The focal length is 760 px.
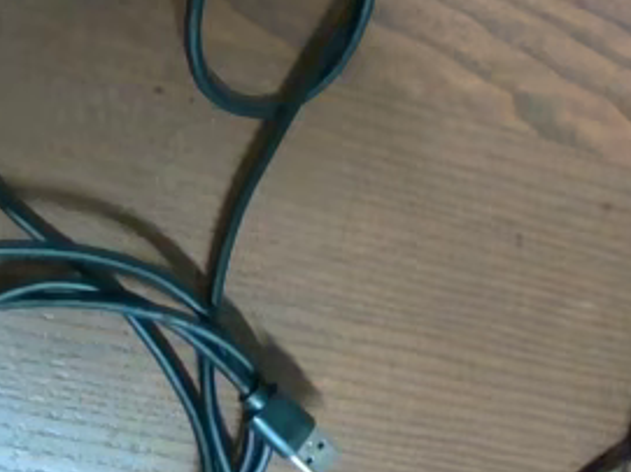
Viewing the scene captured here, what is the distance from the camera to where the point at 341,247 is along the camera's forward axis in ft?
0.814

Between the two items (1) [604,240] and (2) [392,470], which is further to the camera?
(1) [604,240]

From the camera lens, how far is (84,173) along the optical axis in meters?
0.213

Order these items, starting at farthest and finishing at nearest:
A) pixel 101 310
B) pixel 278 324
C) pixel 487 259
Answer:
pixel 487 259 → pixel 278 324 → pixel 101 310

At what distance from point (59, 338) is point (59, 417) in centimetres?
2.4

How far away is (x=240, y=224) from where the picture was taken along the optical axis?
0.234 metres

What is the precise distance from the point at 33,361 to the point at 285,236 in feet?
0.282

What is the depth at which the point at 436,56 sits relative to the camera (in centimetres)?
25.9

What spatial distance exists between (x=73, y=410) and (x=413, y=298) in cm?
11.7

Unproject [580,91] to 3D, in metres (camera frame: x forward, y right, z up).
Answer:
(0.284, 0.091, 0.050)

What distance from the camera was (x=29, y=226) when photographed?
8.08 inches

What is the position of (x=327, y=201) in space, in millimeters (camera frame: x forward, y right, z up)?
(245, 3, 11)

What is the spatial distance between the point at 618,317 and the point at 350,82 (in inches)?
5.38

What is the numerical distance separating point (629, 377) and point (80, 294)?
0.208 metres

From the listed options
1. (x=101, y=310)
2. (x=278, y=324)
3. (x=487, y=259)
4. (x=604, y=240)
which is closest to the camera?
(x=101, y=310)

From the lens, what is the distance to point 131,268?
21.3 cm

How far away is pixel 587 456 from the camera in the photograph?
29.4 cm

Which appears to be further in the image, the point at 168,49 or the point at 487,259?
the point at 487,259

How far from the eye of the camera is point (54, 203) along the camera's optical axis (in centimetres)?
21.0

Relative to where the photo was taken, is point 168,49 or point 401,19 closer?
point 168,49

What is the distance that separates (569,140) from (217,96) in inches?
5.11

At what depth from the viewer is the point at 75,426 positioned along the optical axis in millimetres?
215

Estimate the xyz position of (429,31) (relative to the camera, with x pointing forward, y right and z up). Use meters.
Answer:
(0.258, 0.035, 0.066)
